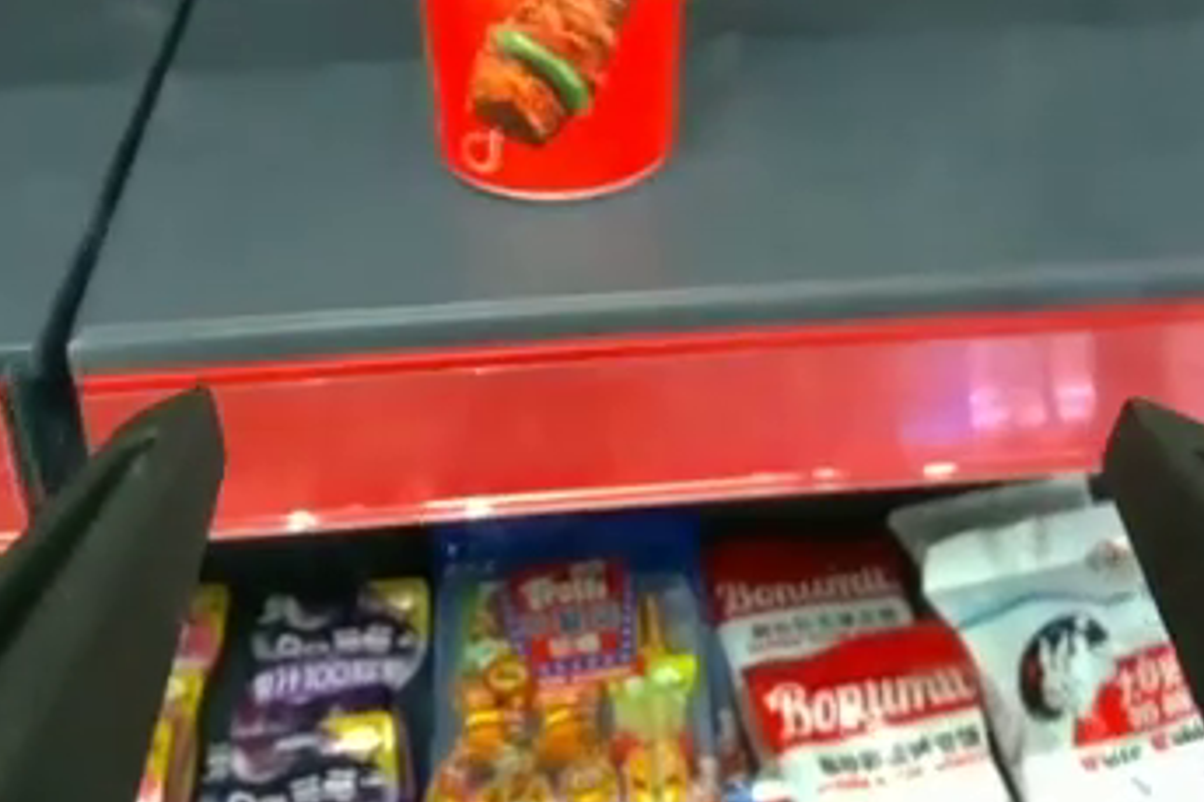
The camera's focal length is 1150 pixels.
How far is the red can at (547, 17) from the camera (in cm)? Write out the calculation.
Physical size: about 6.2 cm
Endpoints: (425, 17), (680, 17)
Size in the image = 680 - 425 = 255 px
Depth = focal length * physical size / size in the image = 1150 * 6.2 / 255 = 28.0 cm
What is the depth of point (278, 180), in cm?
31.0
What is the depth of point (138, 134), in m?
0.34
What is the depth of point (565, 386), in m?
0.26
